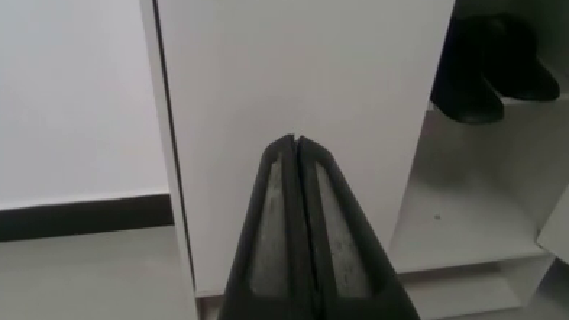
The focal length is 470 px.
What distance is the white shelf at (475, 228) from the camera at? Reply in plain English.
Seen from the camera, the white shelf at (475, 228) lies at a depth of 79.7 centimeters.

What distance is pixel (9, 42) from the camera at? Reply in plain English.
Seen from the camera, pixel (9, 42) lies at a depth of 70.1 centimeters.

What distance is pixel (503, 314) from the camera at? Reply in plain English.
Seen from the camera, pixel (503, 314) lies at a depth of 86.5 centimeters.

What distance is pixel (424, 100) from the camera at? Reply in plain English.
Seen from the camera, pixel (424, 100) lies at a depth of 52.3 centimeters.

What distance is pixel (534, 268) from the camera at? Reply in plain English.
Seen from the camera, pixel (534, 268) lies at a depth of 81.2 centimeters.

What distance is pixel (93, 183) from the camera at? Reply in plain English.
Seen from the camera, pixel (93, 183) lies at a depth of 88.0 centimeters.

